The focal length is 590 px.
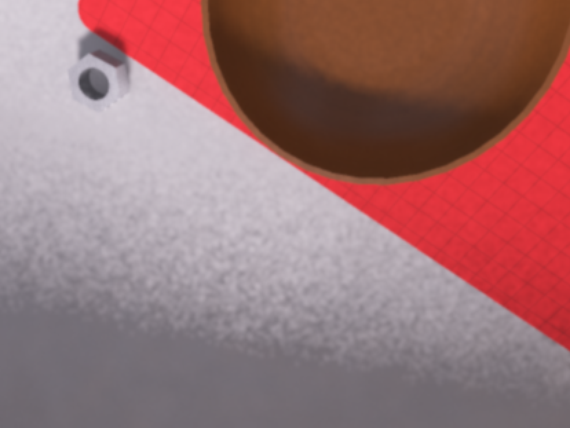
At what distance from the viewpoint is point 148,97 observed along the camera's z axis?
30.5cm

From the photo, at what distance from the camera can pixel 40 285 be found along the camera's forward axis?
362mm

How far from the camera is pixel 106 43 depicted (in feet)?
0.971

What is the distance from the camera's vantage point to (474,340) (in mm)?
341

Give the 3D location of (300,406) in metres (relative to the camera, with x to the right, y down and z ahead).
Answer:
(0.010, 0.121, 0.375)

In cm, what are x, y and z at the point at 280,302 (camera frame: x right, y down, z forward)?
(-0.3, 5.1, 34.6)

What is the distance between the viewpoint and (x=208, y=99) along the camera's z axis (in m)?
0.301

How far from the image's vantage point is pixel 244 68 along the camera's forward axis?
26.9cm

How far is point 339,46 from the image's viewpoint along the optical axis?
0.916 ft

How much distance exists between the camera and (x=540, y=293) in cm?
32.3
